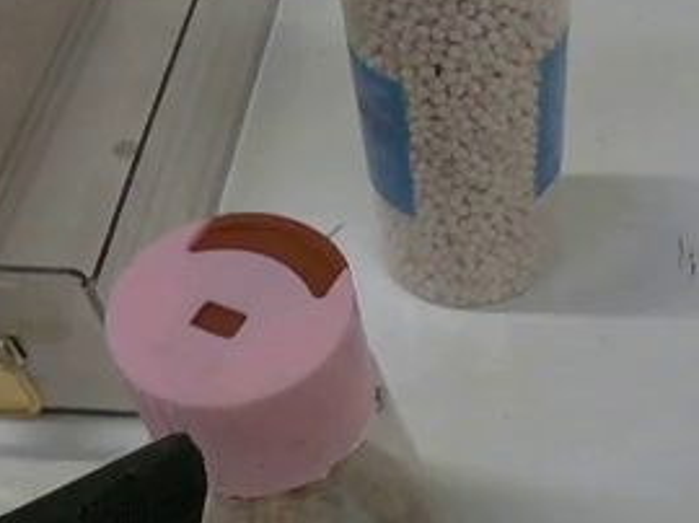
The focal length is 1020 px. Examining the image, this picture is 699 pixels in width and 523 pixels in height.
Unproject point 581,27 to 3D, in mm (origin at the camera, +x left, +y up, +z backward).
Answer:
(-93, 94, -405)

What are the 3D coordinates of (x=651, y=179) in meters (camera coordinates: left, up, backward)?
(-0.105, 0.029, -0.348)

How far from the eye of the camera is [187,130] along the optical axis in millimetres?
330

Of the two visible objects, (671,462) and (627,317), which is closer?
(671,462)

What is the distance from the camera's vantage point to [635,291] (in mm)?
317

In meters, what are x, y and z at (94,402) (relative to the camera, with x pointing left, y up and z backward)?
(0.072, -0.041, -0.306)

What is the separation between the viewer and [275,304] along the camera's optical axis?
0.194 m

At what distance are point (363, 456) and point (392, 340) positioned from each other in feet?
0.348

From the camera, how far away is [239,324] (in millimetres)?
191

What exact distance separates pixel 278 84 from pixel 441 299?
0.123 meters

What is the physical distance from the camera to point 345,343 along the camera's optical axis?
19.0 cm

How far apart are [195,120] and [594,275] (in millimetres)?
136

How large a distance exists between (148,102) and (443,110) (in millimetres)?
171

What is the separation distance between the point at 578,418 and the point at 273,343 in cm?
13.3

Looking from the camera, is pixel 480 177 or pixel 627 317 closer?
pixel 480 177

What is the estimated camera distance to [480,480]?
0.924 feet

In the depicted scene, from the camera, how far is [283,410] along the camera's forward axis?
185 millimetres

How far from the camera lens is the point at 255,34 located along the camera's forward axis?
0.400m

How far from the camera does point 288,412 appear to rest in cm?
18.5

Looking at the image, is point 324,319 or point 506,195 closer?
point 324,319

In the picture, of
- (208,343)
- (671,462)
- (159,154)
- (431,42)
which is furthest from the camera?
(159,154)

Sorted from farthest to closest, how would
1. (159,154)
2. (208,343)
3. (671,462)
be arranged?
(159,154) > (671,462) > (208,343)

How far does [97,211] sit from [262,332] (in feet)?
0.629
